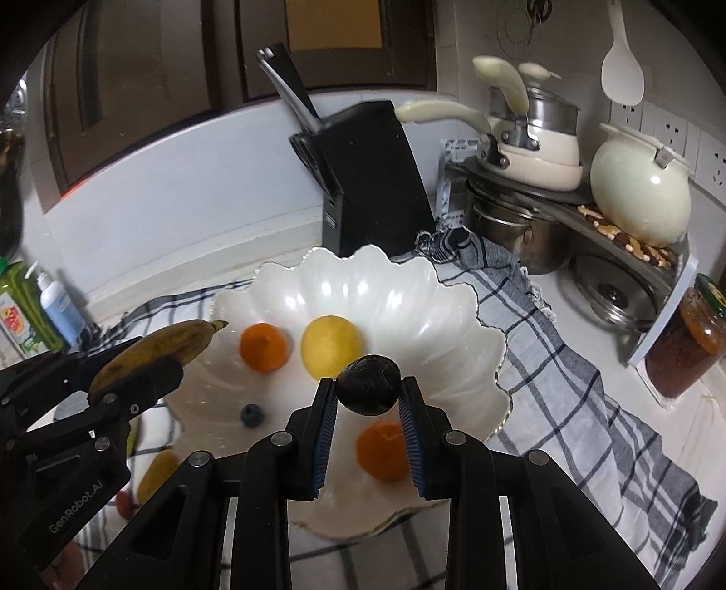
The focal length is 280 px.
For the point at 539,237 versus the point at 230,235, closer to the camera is the point at 539,237.
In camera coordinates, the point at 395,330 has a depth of 12 in.
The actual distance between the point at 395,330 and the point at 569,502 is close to 10 in.
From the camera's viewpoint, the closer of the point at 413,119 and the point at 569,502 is the point at 569,502.
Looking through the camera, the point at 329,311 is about 12 in away.
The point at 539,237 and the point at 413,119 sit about 9 in from each other.
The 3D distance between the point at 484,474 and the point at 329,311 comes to 11 in.
